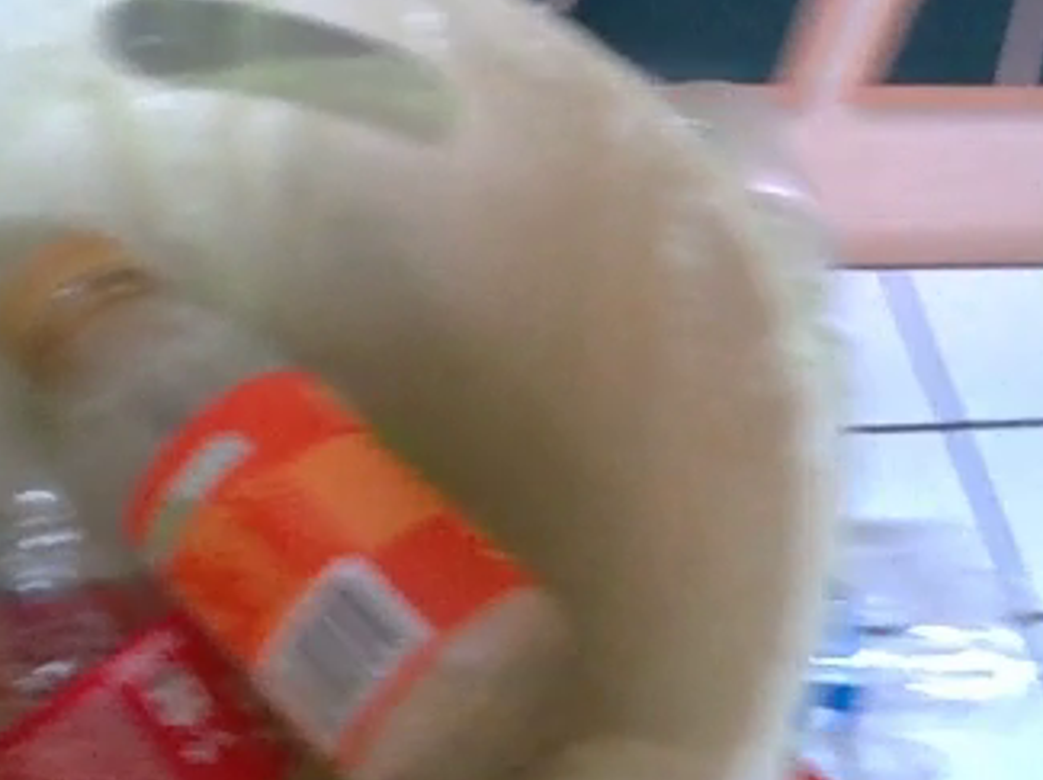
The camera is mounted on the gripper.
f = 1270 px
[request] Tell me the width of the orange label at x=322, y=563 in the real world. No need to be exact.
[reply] roughly 5 cm
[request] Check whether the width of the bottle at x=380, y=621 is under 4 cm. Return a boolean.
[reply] false
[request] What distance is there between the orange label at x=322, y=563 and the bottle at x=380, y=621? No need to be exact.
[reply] roughly 2 cm
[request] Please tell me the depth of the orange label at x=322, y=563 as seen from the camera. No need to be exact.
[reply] roughly 26 cm
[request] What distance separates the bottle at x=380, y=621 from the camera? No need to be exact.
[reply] roughly 25 cm
